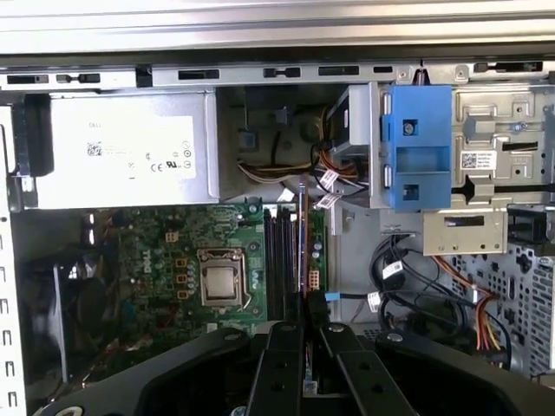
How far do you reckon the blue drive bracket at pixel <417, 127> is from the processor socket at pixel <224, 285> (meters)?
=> Estimated: 0.262 meters.
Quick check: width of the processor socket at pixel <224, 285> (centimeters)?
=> Probably around 5.2 centimeters.
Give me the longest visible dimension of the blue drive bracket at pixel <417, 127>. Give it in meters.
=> 0.082 meters.
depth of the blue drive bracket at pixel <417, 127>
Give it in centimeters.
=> The blue drive bracket at pixel <417, 127> sits about 22.8 centimeters away.
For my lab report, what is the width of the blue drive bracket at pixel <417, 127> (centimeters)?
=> Close to 4.4 centimeters.
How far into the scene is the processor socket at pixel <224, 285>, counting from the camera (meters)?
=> I'd say 0.388 meters.
